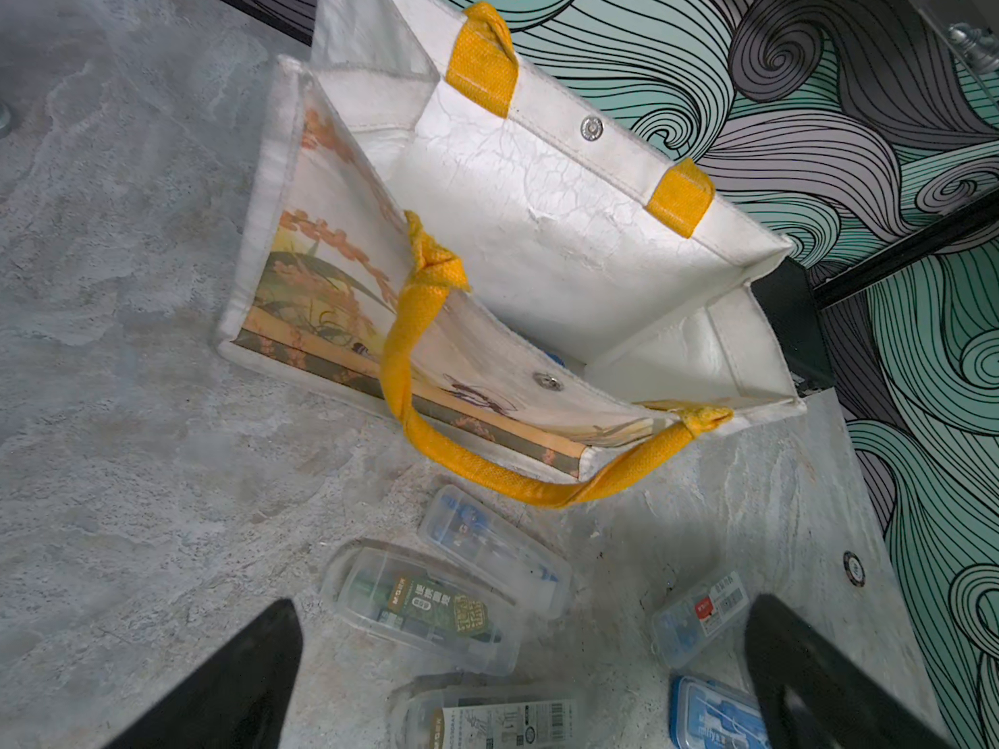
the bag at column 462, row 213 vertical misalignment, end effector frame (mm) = up by 29
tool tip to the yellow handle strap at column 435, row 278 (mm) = 109
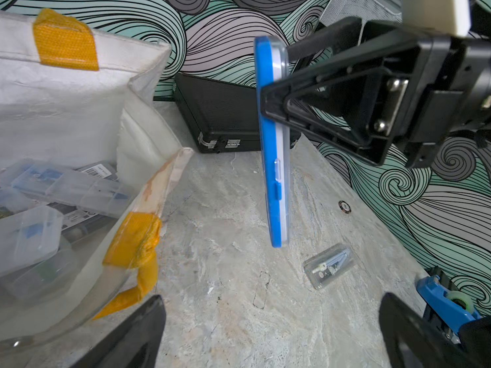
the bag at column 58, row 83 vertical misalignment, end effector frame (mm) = up by 68
